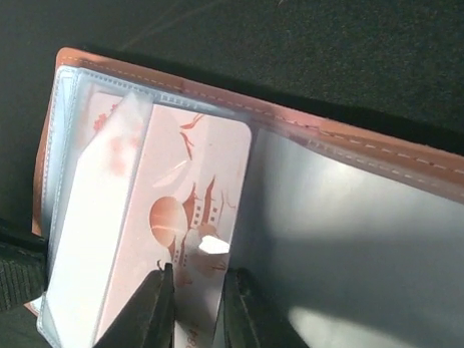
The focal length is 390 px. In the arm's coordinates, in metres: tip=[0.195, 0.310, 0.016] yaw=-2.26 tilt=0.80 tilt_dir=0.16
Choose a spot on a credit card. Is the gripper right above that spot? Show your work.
Credit card: at (192, 172)
Spot straight below the gripper: (199, 290)
Error right in the image: about -0.002 m
Error up in the image: about 0.029 m
Image right, in the arm's axes = (cos(yaw), sin(yaw)) = (cos(-2.26), sin(-2.26)) = (-0.636, -0.772)
Image up, in the arm's axes = (-sin(yaw), cos(yaw)) = (0.772, -0.636)
Move = error right * image right + error up * image up = -0.002 * (-0.636, -0.772) + 0.029 * (0.772, -0.636) = (0.024, -0.017) m
New position = tip + move = (0.195, 0.310) + (0.024, -0.017) = (0.219, 0.293) m
Length of the move = sqrt(0.024^2 + (-0.017)^2) = 0.029 m
Lined up (within 0.02 m)? 0.029 >= 0.02, so no
